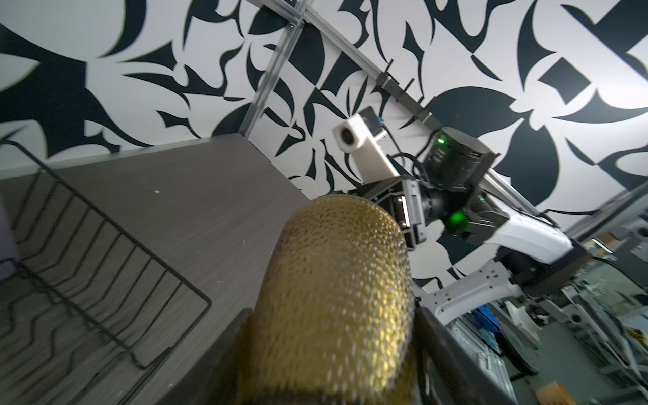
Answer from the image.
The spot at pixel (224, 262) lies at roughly 48.8cm from the camera.
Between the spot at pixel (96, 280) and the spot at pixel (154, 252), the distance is 8.6cm.
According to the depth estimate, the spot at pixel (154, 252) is 41.9cm from the camera.
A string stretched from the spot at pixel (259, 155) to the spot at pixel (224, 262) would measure 46.2cm.
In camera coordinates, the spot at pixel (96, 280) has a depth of 34.0cm.
